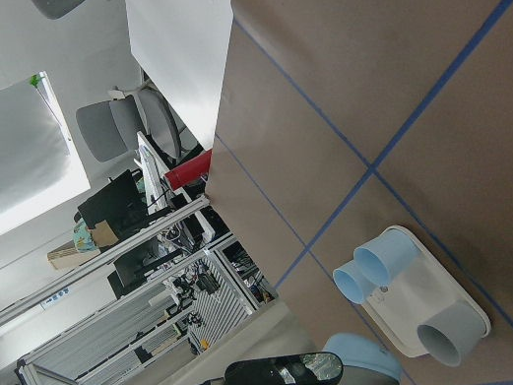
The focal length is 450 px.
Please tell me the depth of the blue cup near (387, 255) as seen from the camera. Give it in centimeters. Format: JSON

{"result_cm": 72.8}

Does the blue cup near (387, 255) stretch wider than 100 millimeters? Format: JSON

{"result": false}

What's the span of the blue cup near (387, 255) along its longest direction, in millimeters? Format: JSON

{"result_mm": 95}

